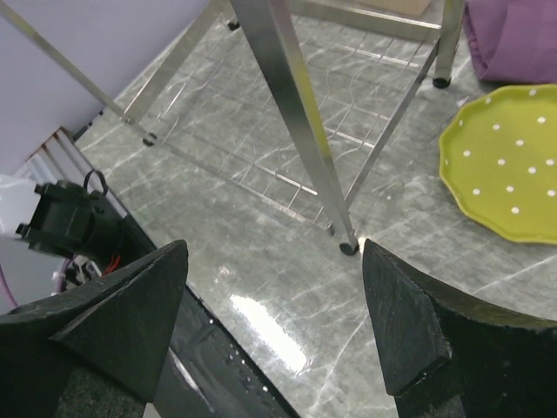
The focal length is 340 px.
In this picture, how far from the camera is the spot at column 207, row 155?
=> 20.9 inches
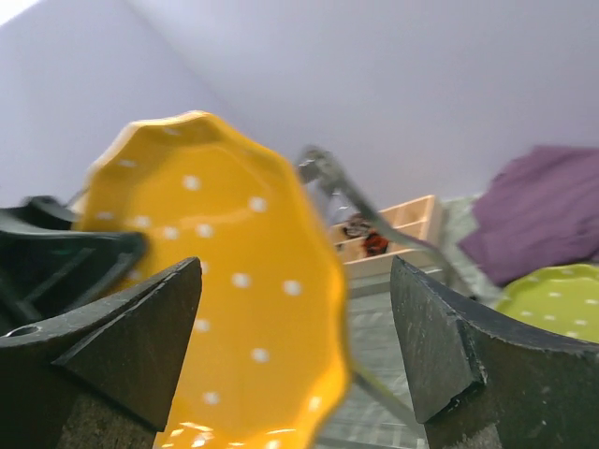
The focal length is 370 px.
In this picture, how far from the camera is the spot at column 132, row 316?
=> 3.7 inches
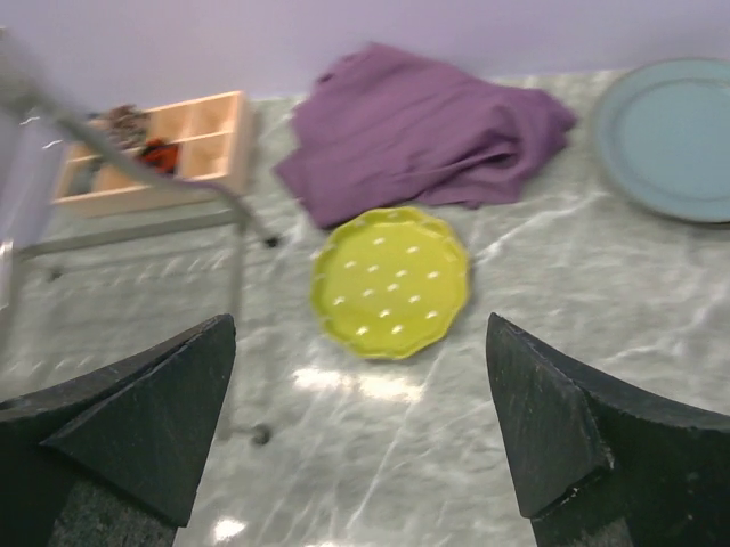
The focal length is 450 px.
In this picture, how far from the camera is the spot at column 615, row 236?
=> 20.2 inches
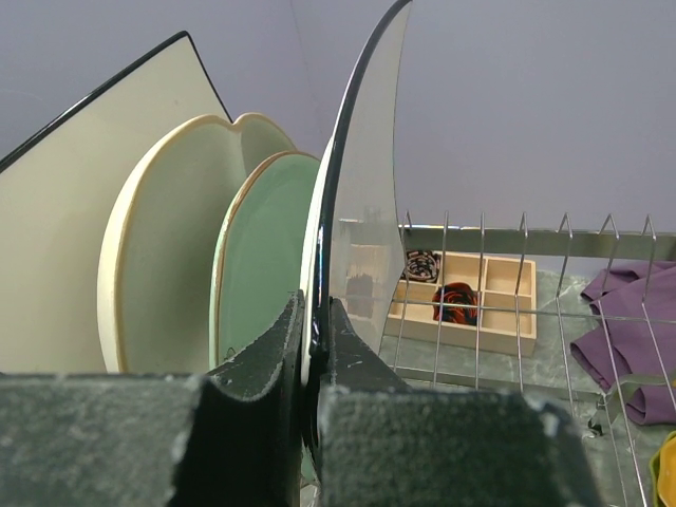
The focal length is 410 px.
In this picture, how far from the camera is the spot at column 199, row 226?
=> 7.9 inches
